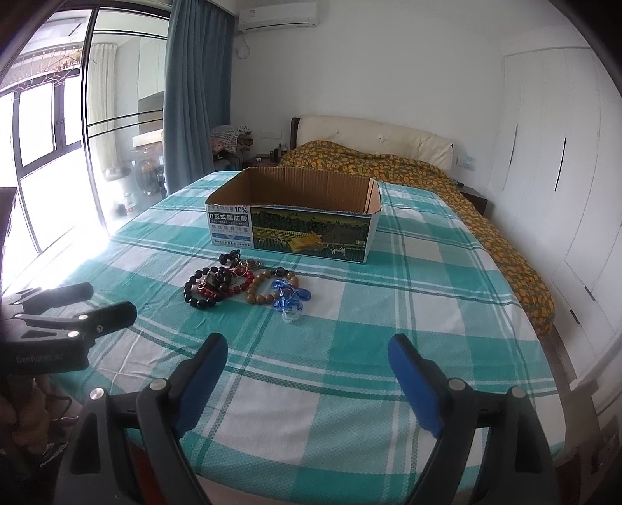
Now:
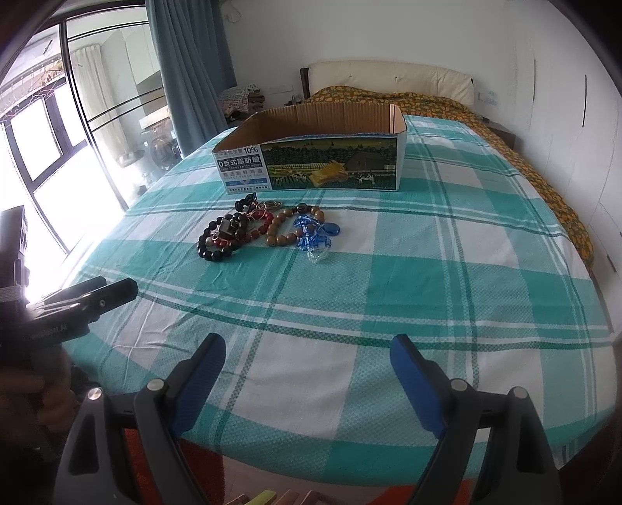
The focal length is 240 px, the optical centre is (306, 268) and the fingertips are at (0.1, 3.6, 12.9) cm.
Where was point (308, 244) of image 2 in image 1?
[283, 306]
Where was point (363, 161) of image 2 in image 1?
[338, 236]
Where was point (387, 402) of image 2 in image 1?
[342, 438]
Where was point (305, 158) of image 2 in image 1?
[288, 226]
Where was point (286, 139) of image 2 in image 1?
[274, 206]
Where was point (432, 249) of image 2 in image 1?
[388, 319]
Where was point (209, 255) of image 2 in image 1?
[194, 302]
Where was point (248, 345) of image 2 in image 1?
[228, 386]
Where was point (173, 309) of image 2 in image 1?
[159, 346]
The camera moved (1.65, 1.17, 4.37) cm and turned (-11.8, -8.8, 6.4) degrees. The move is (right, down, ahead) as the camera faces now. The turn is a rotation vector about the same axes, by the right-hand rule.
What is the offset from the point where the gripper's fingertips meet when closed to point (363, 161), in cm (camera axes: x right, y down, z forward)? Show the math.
Match in image 1: (338, 236)
Lens distortion: too large to triangulate
Depth by eye: about 28.6 cm
Right of the camera: about 7.4 cm
Down from the camera: about -14.1 cm
From the fingertips = (right, down, depth) - fingertips = (7.4, -14.1, 28.6) - (0.1, 3.6, 12.9) = (7.3, -17.7, 15.7) cm
Between the fingers? no
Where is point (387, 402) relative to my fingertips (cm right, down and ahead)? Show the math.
Match in image 1: (342, 438)
Lens distortion: too large to triangulate
Depth by eye: about 14.0 cm
Right of the camera: about 5.6 cm
Down from the camera: about 9.2 cm
From the fingertips = (right, down, depth) - fingertips = (5.6, 9.2, 14.0) - (0.1, 3.6, 12.9) = (5.5, 5.6, 1.1) cm
Between the fingers? no
